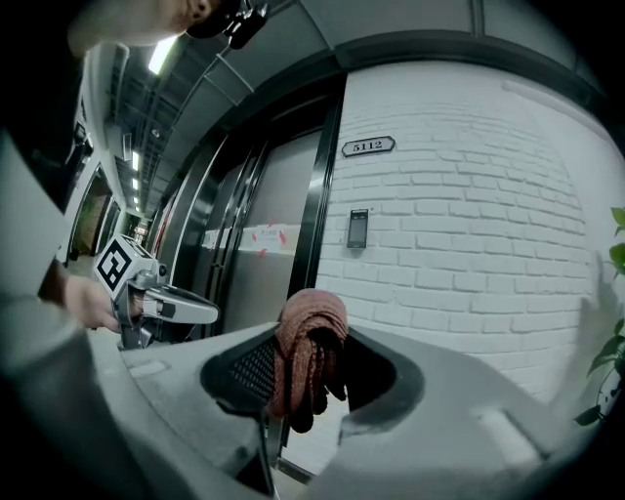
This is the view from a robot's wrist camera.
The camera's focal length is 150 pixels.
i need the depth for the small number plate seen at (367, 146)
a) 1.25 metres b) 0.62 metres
b) 0.62 metres
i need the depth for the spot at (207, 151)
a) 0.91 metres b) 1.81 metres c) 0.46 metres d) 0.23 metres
b) 1.81 metres
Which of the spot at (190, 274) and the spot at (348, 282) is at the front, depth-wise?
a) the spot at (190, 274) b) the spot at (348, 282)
b) the spot at (348, 282)
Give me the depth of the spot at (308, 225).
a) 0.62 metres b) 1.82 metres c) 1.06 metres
a) 0.62 metres
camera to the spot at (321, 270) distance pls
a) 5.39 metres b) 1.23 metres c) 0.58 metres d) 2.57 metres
c) 0.58 metres
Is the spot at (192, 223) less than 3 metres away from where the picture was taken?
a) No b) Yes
b) Yes
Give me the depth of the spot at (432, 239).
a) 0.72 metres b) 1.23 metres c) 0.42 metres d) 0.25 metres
c) 0.42 metres
